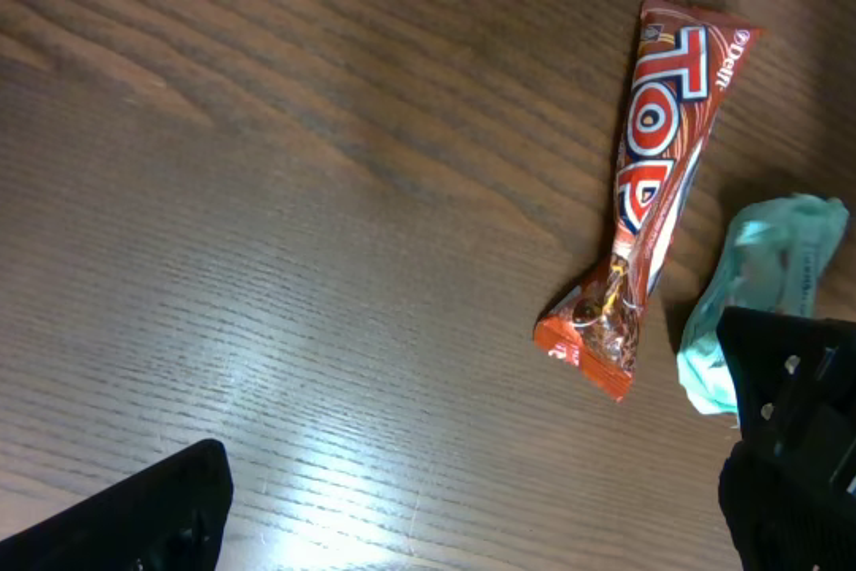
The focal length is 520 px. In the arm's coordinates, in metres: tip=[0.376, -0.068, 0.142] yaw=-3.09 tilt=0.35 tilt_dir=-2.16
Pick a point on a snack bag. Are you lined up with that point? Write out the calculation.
Snack bag: at (698, 42)
Where the gripper would land: (402, 302)
Gap right in the image ≈ 0.121 m
Gap up in the image ≈ 0.115 m
Image right, in the arm's axes = (cos(yaw), sin(yaw)) = (cos(-3.09), sin(-3.09)) = (-0.999, -0.052)
Image up, in the arm's axes = (-sin(yaw), cos(yaw)) = (0.052, -0.999)
Move = gap right × image right + gap up × image up = 0.121 × (-0.999, -0.052) + 0.115 × (0.052, -0.999) = (-0.115, -0.121) m
Target = tip + move = (0.376, -0.068) + (-0.115, -0.121) = (0.261, -0.189) m
Length of the move = √((-0.115)² + (-0.121)²) = 0.167 m
Lined up (within 0.02 m)? 0.167 ≥ 0.02, so no
